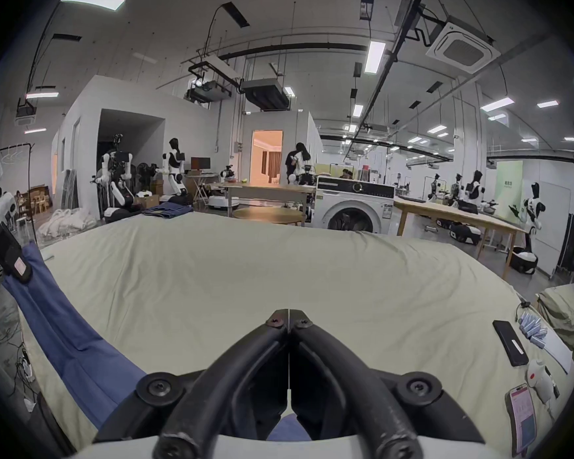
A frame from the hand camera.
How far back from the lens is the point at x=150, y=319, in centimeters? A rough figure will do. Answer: 27 centimeters
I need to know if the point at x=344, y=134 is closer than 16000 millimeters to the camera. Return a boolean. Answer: true
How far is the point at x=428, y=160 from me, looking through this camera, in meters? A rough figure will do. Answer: 6.24 meters
